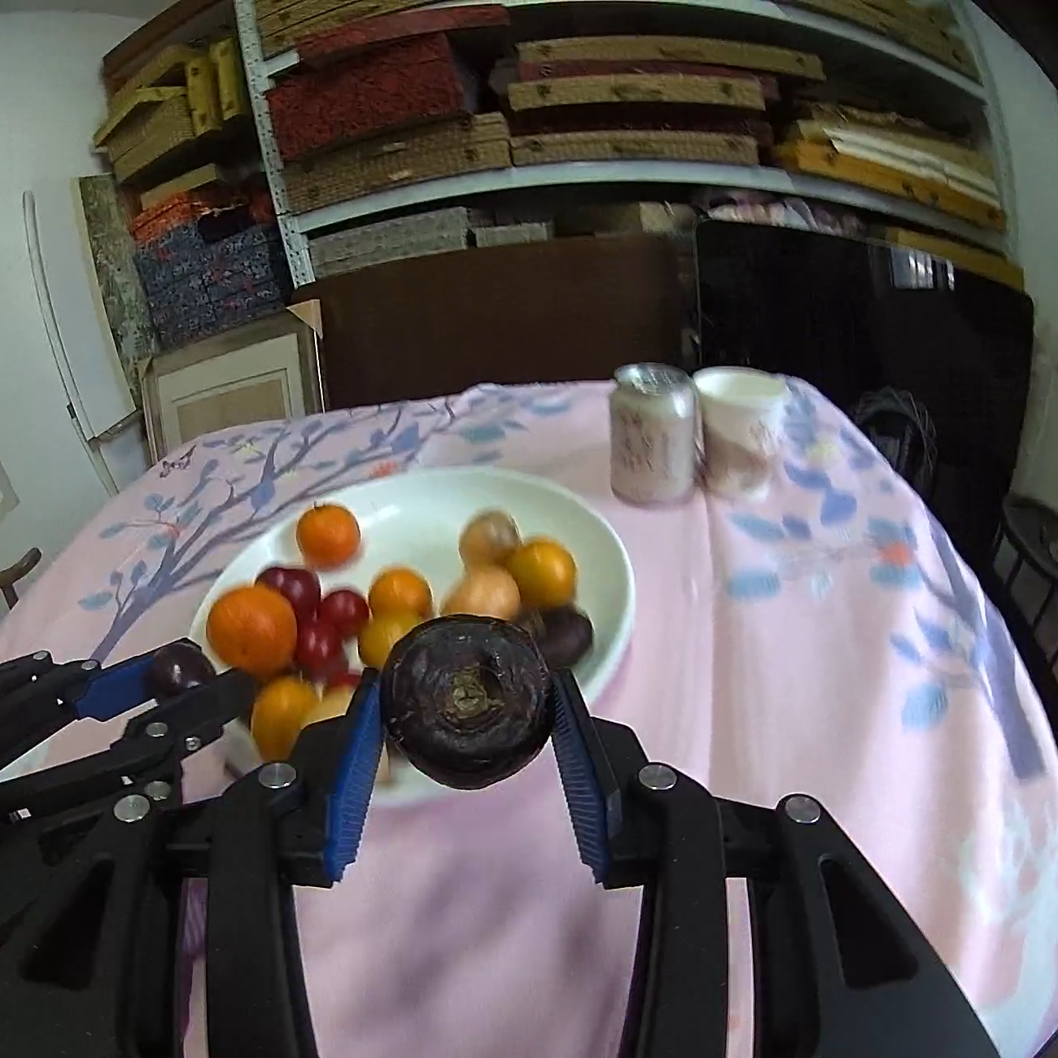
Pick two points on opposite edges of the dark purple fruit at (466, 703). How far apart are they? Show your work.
Actual span ≈ 4.1 cm
Edge pixels: (458, 616), (474, 788)
Span in pixels = √((474 − 458)² + (788 − 616)²) = 173 px
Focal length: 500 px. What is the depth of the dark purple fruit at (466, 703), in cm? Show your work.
Distance = focal length × actual span / span in pixels = 500 × 4.1 / 173 = 11.8 cm
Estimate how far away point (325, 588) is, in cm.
33.1
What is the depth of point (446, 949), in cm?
15.0
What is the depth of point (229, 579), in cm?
31.0
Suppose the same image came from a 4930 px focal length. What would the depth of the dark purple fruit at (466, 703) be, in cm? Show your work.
Distance = focal length × actual span / span in pixels = 4930 × 4.1 / 173 = 116.8 cm
